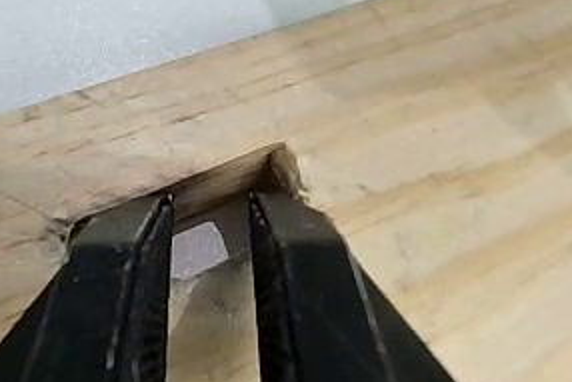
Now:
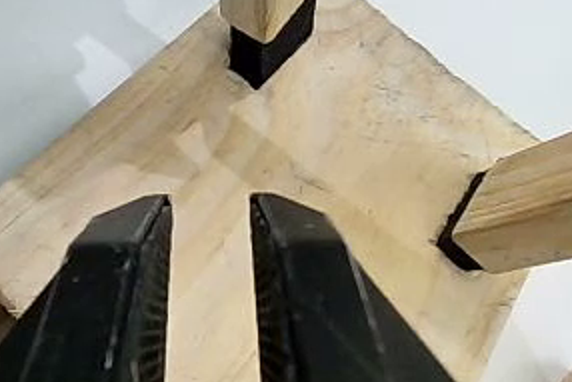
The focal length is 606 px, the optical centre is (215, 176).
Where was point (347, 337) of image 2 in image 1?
on the gripper
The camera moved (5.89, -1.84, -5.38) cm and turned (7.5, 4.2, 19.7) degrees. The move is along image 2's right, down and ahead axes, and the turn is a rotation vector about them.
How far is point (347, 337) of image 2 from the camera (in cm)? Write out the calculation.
Same point in image 1: it moves with the camera, so can't triangulate
Estimated depth ≈ 6.3 cm
